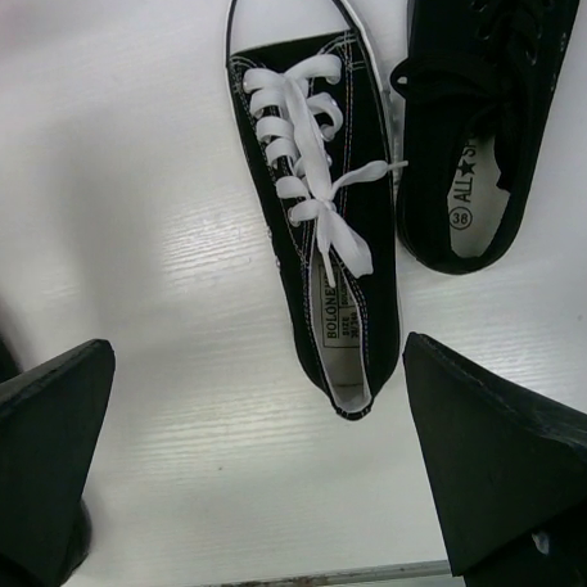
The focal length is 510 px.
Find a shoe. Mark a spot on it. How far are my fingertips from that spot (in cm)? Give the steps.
Where the fingertips would meet: at (256, 348), depth: about 14.9 cm
Shoe: at (491, 31), depth: about 23.8 cm
Forward = object depth - fingertip depth = 23.8 - 14.9 = 8.9 cm
Right of the fingertips: about 10.8 cm
Down from the fingertips: about -13.8 cm
Straight-line distance = sqrt(forward^2 + right^2 + down^2) = sqrt(8.9^2 + 10.8^2 + (-13.8)^2) = 19.7 cm
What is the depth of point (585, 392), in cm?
29.6
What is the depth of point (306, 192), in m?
0.237
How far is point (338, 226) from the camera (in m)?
0.232
